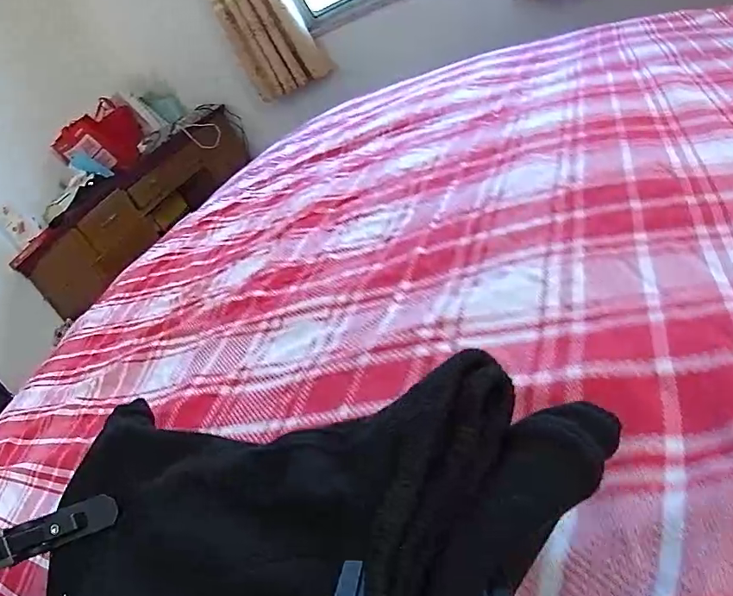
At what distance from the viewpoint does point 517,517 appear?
0.111 metres

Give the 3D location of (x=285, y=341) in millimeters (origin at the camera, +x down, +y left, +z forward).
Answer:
(31, 60, 393)

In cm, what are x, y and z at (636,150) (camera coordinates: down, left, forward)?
(-13.5, -21.6, 39.1)

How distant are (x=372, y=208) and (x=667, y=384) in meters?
0.396

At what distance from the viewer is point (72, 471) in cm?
41.1

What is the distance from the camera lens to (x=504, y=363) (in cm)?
24.7

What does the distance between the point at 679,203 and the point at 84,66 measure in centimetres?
316.1

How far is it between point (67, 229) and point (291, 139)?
3.524ft

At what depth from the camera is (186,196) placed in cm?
252.3

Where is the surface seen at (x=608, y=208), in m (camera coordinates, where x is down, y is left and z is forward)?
(-0.068, -0.160, 0.331)

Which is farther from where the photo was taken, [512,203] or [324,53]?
[324,53]

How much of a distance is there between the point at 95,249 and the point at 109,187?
294mm

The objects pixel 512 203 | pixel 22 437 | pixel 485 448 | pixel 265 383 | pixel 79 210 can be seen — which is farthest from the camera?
pixel 79 210

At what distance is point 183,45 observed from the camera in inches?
98.83

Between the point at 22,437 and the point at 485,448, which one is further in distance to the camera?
the point at 22,437

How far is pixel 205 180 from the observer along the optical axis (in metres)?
2.507

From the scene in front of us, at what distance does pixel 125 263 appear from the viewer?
2013 mm

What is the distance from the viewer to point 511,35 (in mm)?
1987

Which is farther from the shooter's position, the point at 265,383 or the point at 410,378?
the point at 265,383

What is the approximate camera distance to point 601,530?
14.9cm

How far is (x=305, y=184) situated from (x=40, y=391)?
0.489m

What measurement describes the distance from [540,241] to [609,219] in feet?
0.159

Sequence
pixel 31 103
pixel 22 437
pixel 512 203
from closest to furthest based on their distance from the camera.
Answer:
pixel 512 203, pixel 22 437, pixel 31 103
